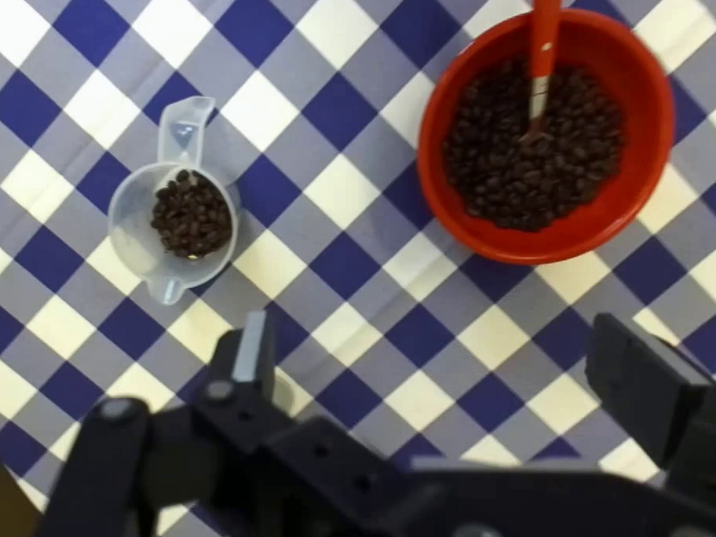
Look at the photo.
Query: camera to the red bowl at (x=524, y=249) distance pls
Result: Approximately 40.9 centimetres
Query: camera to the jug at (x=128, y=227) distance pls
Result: Approximately 44.1 centimetres
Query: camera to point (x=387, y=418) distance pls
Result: Approximately 49.5 centimetres
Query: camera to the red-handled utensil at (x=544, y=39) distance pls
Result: Approximately 35.7 centimetres
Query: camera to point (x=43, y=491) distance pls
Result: Approximately 51.2 centimetres
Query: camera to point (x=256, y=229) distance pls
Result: Approximately 44.6 centimetres
